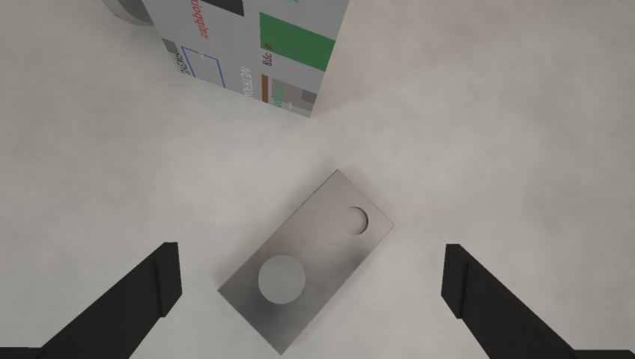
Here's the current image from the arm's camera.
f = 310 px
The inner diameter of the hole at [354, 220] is 16 mm.
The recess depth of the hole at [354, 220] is 4 mm.
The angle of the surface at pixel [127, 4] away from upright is 0°.
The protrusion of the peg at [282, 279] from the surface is 10 mm.
